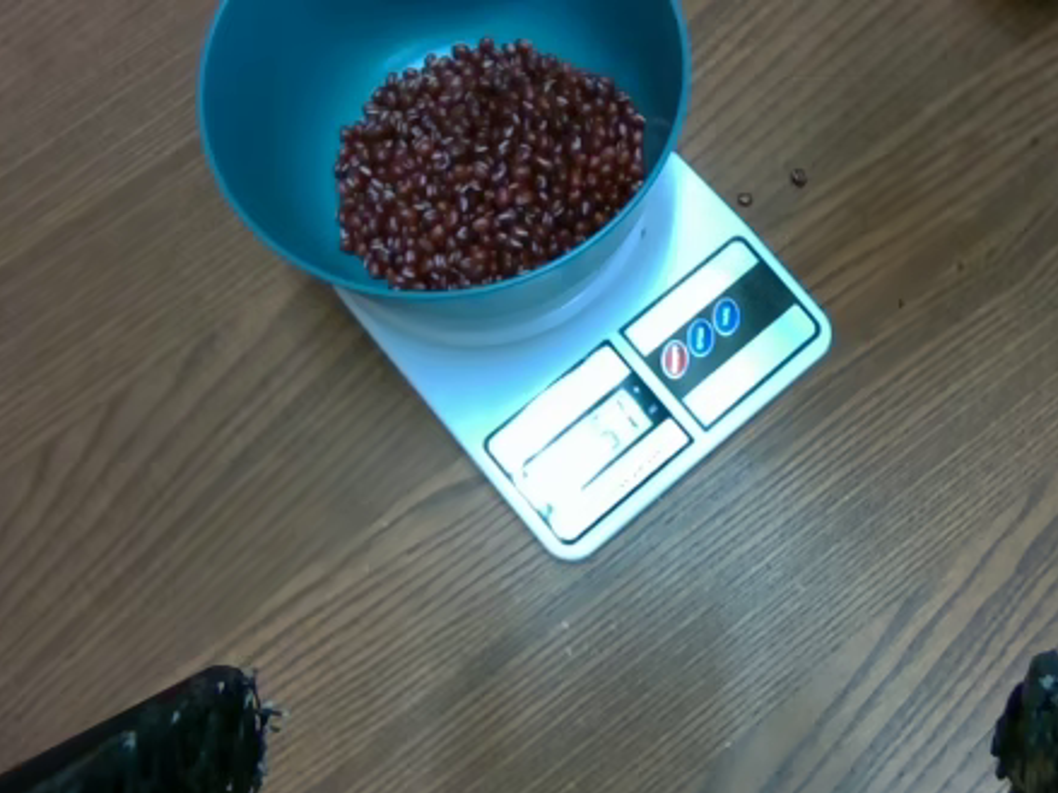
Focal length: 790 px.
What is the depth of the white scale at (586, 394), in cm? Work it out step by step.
Actual span ≈ 15.2 cm
Edge pixels: (454, 433), (727, 208)
Span in pixels = sqrt((727 - 454)^2 + (433 - 208)^2) = 354 px
Depth = focal length * actual span / span in pixels = 790 * 15.2 / 354 = 33.9 cm
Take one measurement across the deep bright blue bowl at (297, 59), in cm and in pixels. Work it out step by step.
Actual span ≈ 16.0 cm
Edge pixels: (206, 151), (671, 151)
Span in pixels = 671 - 206 = 465 px
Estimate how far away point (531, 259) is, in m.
0.301
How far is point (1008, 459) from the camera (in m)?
0.337
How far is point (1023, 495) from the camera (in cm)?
33.3
